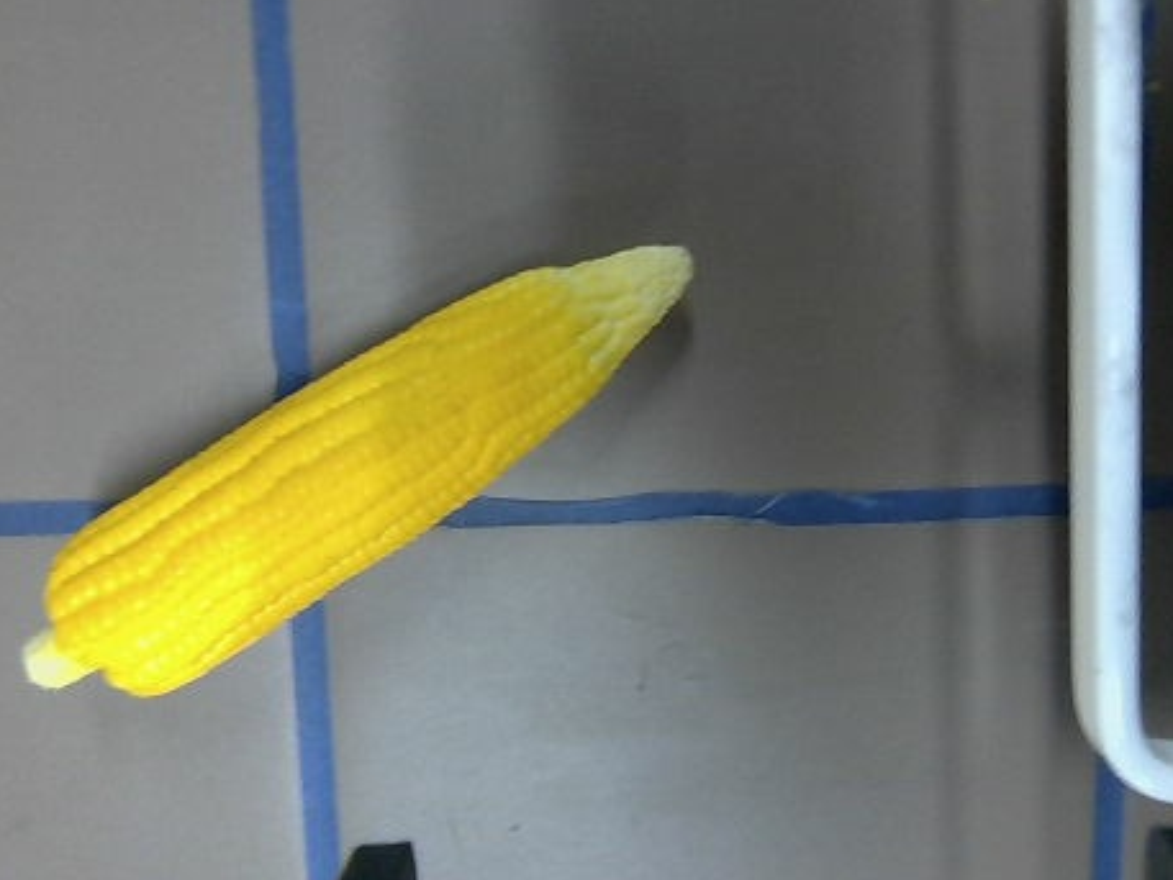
Which direction, right or left from the camera's perspective, does the corn near <186, 573> travel if someone pushes it directly toward the white handle near <1102, 629>? Return JSON. -> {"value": "right"}
Of the two upright gridlines in a rule-of-thirds overlay, which one, right or left, is more distant from the white handle near <1102, 629>? Return JSON. -> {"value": "left"}
